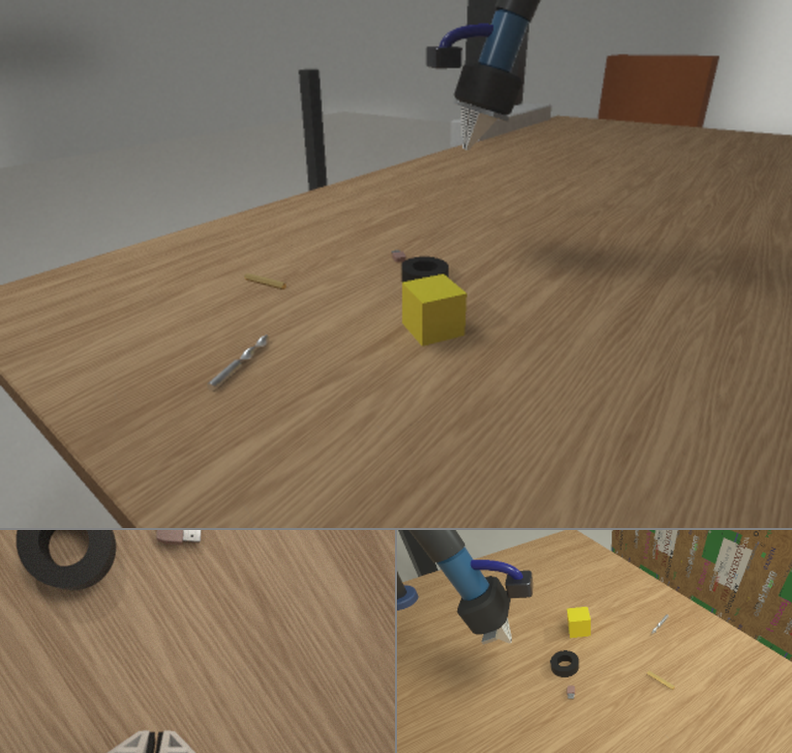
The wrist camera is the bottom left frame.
**Question:** Robot self-check: advance 0.066 metres in gripper direction; still short of the plug?
**Answer:** Yes.

**Question:** Is the gripper lined up with the plug to within 0.03 metres?
**Answer:** No.

**Question:** In this picture, the roll of tape is left of the gripper or right?
**Answer:** left

**Question:** How far must the jaws travel forward to reach the level of the roll of tape? In metres, please. Digits only.
**Answer:** 0.149

